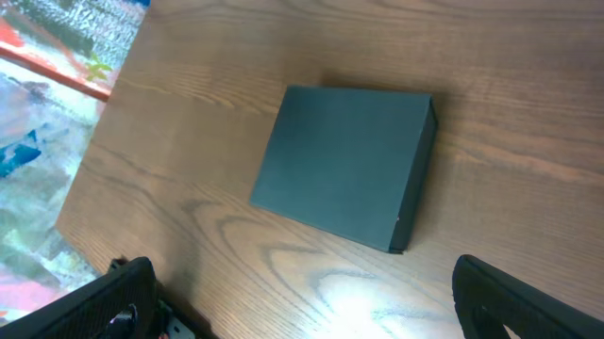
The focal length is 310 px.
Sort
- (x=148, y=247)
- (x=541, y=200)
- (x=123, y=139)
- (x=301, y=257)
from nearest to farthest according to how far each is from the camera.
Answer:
1. (x=541, y=200)
2. (x=301, y=257)
3. (x=148, y=247)
4. (x=123, y=139)

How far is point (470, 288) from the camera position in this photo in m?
0.083

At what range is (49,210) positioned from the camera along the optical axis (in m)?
0.871

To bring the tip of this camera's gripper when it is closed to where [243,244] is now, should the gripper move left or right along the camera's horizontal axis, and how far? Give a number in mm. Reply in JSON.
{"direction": "left", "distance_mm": 95}

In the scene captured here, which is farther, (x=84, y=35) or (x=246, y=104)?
(x=84, y=35)

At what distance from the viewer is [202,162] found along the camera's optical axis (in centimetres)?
62.0

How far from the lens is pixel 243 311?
1.599 feet

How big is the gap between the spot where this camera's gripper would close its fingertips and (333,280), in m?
0.359

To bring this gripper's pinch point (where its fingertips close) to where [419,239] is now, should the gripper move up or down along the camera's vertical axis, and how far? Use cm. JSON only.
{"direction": "down", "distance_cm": 5.6}

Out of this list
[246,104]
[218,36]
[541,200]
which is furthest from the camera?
[218,36]

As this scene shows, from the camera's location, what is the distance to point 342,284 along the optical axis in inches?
16.56

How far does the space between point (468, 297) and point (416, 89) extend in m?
0.402

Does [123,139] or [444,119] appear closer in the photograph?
[444,119]

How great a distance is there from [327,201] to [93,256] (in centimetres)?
65.8

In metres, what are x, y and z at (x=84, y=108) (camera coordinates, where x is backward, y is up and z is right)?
(-0.877, 0.172, -0.620)

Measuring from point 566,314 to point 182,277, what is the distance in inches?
23.71

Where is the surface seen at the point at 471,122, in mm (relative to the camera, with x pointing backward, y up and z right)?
(-390, 58, 221)

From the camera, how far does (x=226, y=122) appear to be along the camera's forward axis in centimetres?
61.4

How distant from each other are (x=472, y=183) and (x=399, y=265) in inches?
5.35

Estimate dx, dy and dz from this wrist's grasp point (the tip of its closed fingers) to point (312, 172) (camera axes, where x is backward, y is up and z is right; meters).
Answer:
(-0.294, 0.029, 0.018)

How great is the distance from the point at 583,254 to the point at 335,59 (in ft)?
1.355

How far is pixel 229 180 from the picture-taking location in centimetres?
57.1

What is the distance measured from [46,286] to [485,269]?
3.983ft

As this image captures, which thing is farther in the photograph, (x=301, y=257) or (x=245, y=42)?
(x=245, y=42)

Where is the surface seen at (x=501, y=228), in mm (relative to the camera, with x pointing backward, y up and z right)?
(-347, -69, 231)

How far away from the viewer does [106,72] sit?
2.939ft

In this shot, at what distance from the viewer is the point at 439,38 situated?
1.442ft
